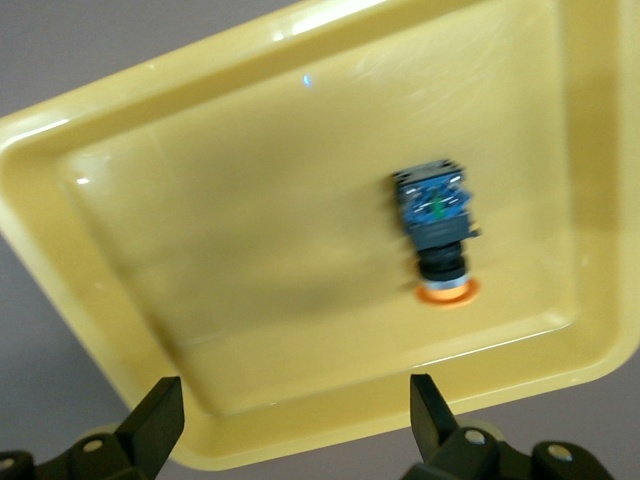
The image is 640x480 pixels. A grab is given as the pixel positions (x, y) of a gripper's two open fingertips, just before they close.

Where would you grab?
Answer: [[386, 244], [487, 218]]

